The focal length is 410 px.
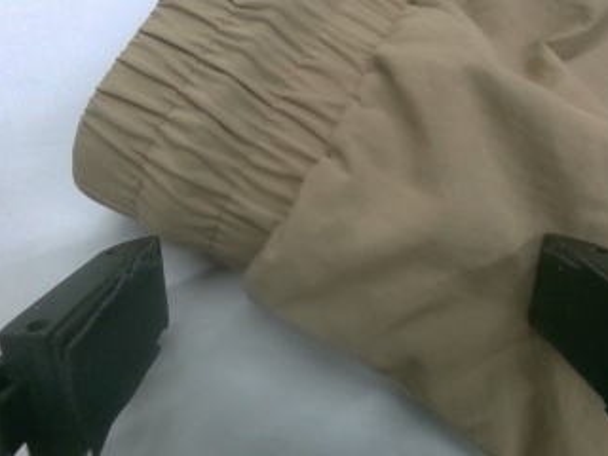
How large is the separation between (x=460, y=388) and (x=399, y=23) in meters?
0.083

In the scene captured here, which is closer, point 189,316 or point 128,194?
point 128,194

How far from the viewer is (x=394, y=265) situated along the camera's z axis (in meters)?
0.084

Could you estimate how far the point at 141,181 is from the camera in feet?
0.277

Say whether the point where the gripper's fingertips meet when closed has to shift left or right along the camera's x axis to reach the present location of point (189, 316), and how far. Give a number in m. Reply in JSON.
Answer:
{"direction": "left", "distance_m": 0.041}

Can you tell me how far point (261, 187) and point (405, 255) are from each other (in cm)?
3.3

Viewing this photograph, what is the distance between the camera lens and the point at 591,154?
87mm

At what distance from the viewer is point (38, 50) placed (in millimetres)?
135

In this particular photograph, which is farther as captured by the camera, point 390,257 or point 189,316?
point 189,316

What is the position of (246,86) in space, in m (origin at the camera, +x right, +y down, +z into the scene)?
(-0.012, -0.029, 0.084)

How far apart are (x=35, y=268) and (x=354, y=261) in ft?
0.275

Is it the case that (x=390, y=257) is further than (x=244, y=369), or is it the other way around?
(x=244, y=369)

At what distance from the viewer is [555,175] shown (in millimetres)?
88

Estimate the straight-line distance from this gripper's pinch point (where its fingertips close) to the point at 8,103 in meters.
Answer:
0.111

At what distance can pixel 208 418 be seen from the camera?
99 mm

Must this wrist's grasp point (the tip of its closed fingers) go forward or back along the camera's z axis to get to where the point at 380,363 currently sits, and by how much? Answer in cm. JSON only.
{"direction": "back", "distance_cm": 2.3}

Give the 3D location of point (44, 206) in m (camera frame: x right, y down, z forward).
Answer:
(-0.072, -0.006, 0.115)

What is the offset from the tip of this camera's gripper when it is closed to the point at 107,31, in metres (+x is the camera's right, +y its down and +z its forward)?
(-0.079, -0.076, 0.030)

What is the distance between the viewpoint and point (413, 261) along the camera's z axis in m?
0.084

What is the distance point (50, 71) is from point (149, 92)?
0.074 metres

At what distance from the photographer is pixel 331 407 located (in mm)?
105

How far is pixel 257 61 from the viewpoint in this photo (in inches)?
3.35

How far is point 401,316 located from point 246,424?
0.155 ft

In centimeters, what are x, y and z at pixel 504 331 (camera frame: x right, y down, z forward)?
(4.4, 2.3, 9.0)

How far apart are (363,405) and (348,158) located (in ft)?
0.210
